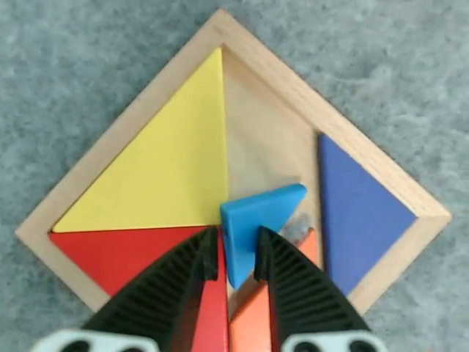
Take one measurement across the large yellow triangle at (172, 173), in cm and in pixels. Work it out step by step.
Actual size ~ 4.5 cm
Edge pixels: (134, 138), (219, 216)
Size in pixels = sqrt((219 - 134)**2 + (216 - 138)**2) = 115 px
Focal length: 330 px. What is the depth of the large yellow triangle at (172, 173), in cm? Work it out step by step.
Depth = focal length * actual size / size in pixels = 330 * 4.5 / 115 = 12.9 cm
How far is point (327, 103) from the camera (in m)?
0.128
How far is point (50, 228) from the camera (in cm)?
12.8
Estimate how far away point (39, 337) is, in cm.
13.6
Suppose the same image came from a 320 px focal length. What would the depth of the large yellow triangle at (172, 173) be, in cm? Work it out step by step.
Depth = focal length * actual size / size in pixels = 320 * 4.5 / 115 = 12.5 cm
